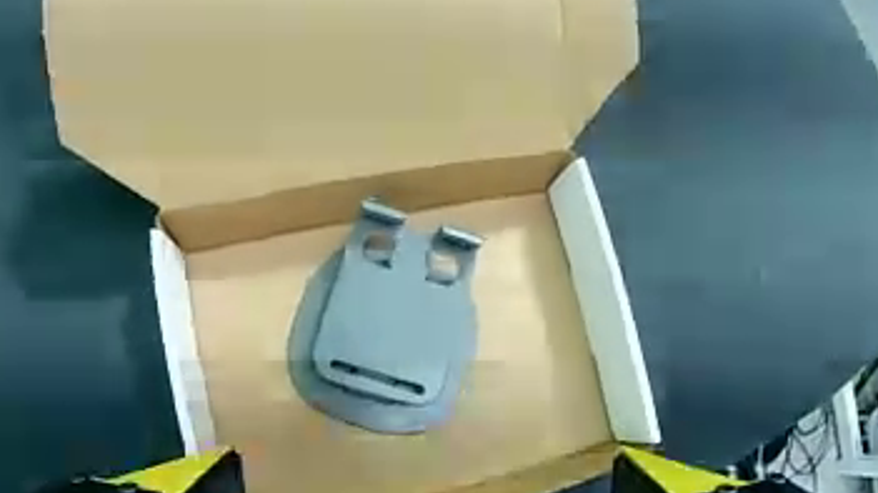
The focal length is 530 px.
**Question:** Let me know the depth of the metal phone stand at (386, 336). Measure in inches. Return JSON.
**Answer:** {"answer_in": 8.7}

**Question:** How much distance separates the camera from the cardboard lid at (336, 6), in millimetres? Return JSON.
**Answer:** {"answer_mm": 193}

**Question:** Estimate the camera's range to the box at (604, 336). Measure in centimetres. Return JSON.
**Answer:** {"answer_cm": 24.2}

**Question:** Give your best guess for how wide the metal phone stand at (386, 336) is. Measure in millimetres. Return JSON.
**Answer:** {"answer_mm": 83}

